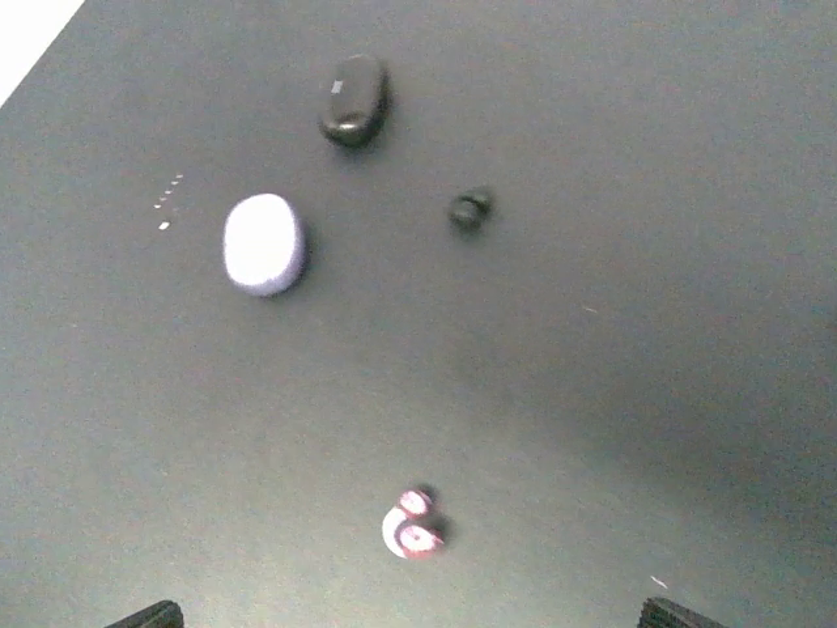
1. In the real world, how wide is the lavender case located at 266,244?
5.1 centimeters
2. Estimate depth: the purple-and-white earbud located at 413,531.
24.8 centimeters
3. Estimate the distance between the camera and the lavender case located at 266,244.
32.3 centimeters
